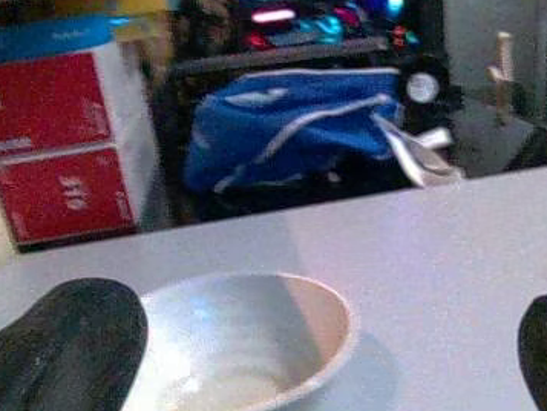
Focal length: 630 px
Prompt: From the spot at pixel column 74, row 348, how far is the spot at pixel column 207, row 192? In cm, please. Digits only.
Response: 77.3

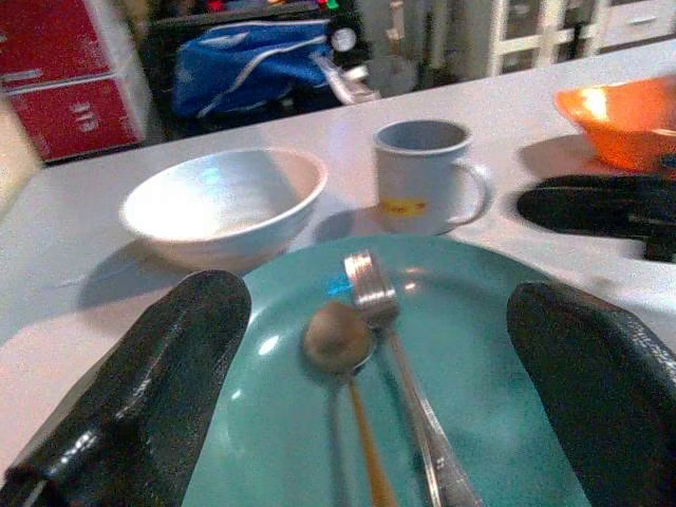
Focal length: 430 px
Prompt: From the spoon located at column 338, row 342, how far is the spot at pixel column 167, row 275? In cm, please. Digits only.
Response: 17.1

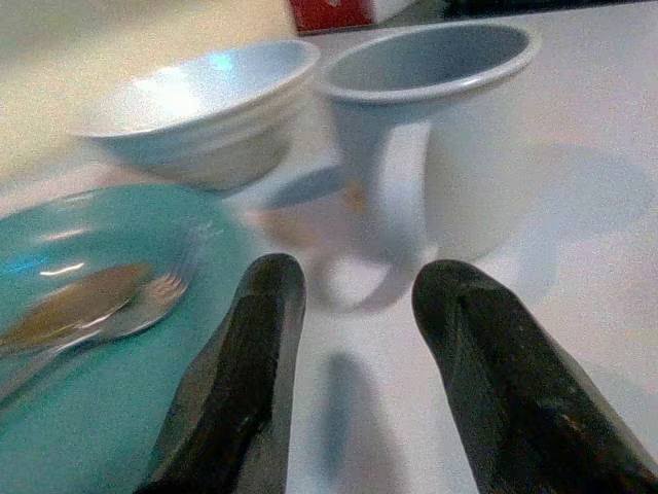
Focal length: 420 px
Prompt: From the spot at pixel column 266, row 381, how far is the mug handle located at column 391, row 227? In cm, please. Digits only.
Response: 8.0

